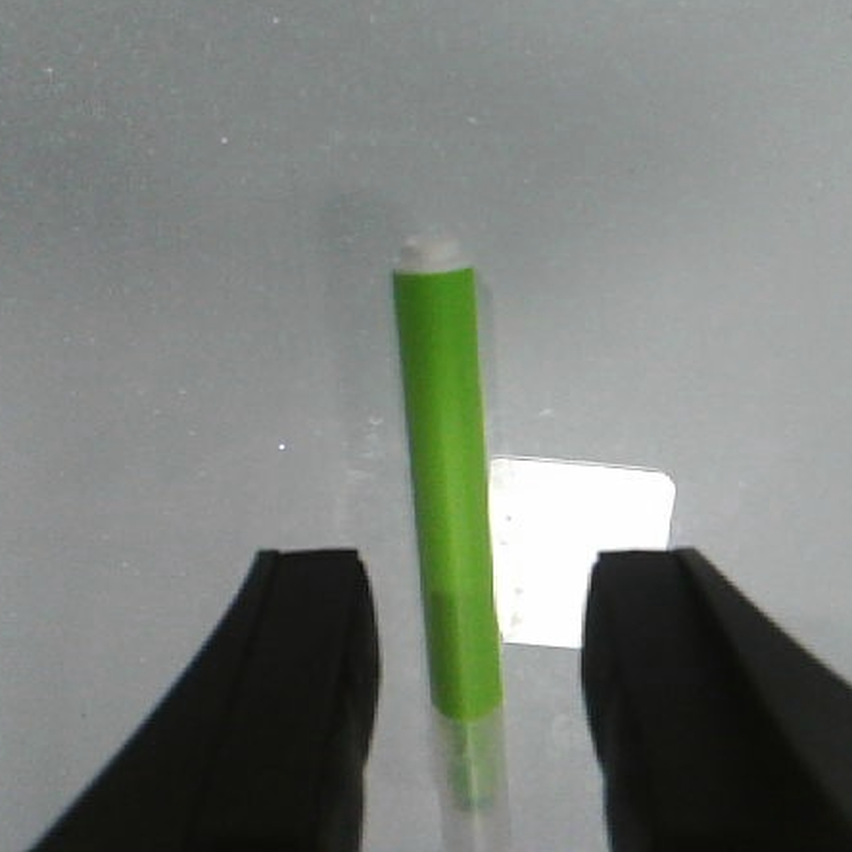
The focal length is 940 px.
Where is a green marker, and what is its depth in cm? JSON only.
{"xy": [434, 284], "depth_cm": 17.6}
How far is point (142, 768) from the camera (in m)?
0.076
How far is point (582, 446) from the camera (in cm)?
20.0
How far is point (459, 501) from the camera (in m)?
0.188
